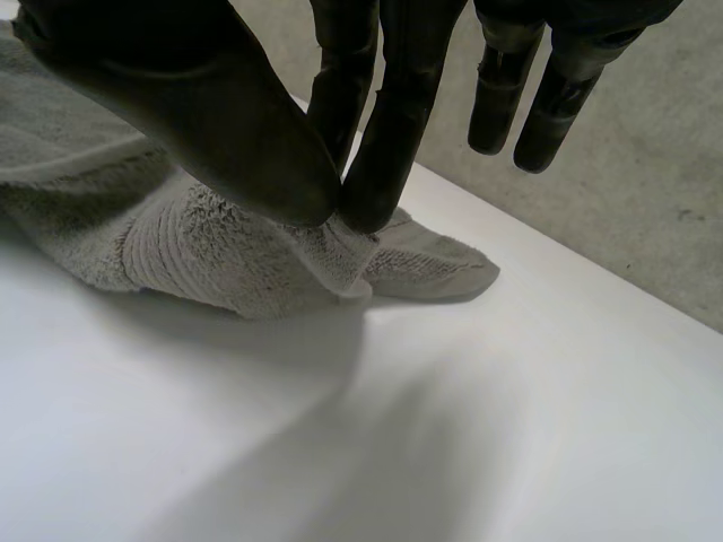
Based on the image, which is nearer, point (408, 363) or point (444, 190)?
point (408, 363)

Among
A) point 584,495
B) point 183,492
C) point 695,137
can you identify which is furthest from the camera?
point 695,137

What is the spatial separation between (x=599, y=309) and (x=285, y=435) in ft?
1.265

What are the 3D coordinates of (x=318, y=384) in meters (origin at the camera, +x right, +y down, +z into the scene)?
(-0.028, 0.083, 0.317)

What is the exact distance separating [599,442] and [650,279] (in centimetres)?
32.5

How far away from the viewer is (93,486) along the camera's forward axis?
0.227 m

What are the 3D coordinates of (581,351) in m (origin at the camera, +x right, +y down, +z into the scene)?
(0.215, 0.081, 0.425)

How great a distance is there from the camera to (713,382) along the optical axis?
17.71 inches

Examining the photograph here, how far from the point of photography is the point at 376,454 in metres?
0.292

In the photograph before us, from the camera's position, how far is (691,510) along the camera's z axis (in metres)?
0.326

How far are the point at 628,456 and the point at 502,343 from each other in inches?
5.02

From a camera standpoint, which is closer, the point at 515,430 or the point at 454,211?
the point at 515,430

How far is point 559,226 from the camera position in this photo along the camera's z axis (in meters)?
0.628

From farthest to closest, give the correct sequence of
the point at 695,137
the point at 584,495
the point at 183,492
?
1. the point at 695,137
2. the point at 584,495
3. the point at 183,492

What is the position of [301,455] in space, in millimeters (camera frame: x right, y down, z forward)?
(-35, 118, 277)

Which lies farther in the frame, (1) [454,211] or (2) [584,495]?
(1) [454,211]

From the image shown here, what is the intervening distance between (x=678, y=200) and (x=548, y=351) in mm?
303

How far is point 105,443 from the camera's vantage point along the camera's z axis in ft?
0.800

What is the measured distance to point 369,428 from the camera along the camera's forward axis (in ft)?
0.995

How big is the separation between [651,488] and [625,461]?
0.075 feet

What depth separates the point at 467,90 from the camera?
2.166 ft

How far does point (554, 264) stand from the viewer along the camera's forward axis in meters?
0.556

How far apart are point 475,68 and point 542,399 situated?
1.606 ft
